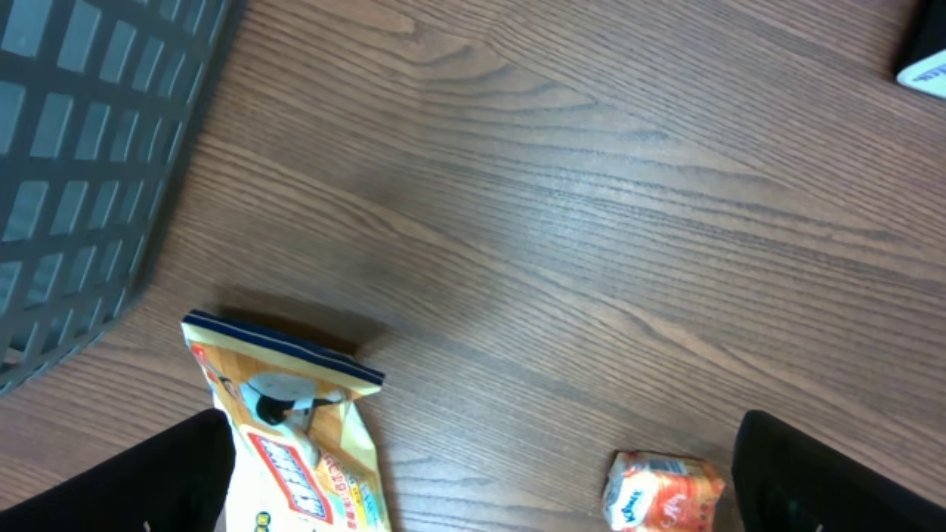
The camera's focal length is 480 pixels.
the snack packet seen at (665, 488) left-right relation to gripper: right
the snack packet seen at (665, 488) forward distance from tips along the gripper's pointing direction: 16.4 cm
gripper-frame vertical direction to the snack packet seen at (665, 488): down
